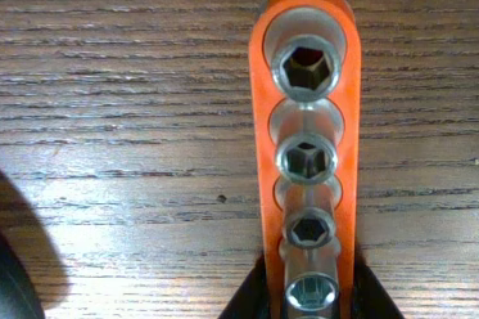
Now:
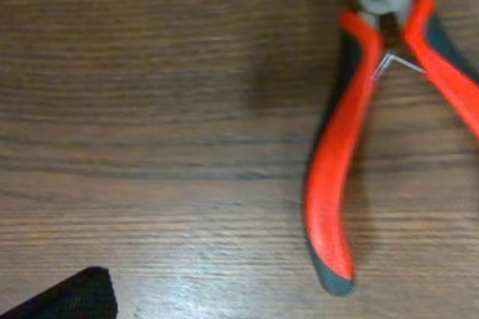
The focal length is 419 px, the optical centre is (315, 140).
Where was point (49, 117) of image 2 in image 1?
out of view
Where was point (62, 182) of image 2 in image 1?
out of view
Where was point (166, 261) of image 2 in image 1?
out of view
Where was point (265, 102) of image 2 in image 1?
out of view
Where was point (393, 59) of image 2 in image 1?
out of view
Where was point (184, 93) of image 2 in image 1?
out of view
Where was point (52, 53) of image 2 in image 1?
out of view
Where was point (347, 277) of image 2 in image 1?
out of view
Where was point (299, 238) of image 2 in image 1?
out of view
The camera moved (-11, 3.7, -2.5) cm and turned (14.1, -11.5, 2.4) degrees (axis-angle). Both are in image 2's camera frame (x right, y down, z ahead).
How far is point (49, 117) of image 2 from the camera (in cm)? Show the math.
In image 1: out of view, so can't triangulate
Depth by eye ≈ 14.2 cm
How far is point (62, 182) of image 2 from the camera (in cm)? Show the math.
In image 1: out of view, so can't triangulate
Depth by eye ≈ 14.8 cm
